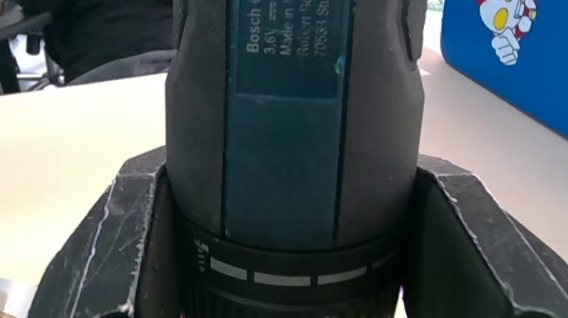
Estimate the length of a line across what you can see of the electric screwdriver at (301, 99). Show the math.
True size ≈ 3.4 cm
Endpoints: (167, 97), (421, 101)
Apparent size = √((421 − 167)² + (101 − 97)²) = 254 px
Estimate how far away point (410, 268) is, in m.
0.08
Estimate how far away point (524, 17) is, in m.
0.58
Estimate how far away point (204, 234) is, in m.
0.07
